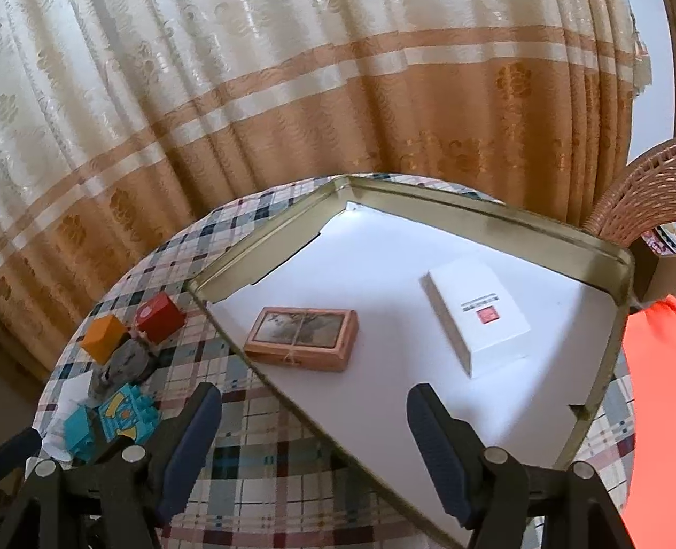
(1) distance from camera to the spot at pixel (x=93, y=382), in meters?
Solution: 0.248 m
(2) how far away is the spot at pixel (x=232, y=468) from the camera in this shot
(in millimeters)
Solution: 179 mm
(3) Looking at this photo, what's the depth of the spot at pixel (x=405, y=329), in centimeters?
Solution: 22.0 cm
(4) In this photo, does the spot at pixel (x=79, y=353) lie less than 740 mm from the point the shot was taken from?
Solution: Yes
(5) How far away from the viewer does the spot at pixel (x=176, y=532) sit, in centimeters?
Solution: 14.2 cm
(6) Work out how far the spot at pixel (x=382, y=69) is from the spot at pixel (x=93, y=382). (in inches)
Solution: 21.6 in
